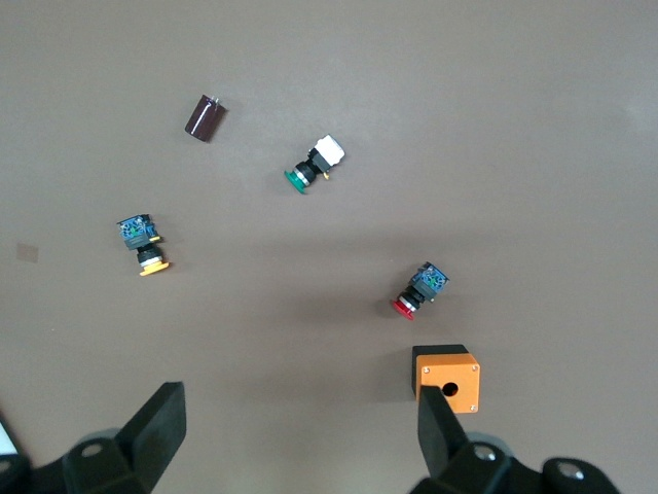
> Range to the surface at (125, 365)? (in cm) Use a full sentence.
Seen from the camera, the surface at (125, 365) lies at a depth of 58.9 cm.
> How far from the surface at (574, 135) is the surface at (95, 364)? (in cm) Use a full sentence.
The actual distance between the surface at (95, 364) and the surface at (574, 135) is close to 75.3 cm.
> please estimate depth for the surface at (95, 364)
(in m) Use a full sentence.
The distance from the camera to the surface at (95, 364) is 0.589 m.
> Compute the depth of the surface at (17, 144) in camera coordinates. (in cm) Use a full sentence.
Seen from the camera, the surface at (17, 144) lies at a depth of 52.8 cm.
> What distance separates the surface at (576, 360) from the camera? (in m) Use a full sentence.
From the lens, the surface at (576, 360) is about 0.587 m away.
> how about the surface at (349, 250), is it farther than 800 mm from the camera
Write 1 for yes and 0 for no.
0
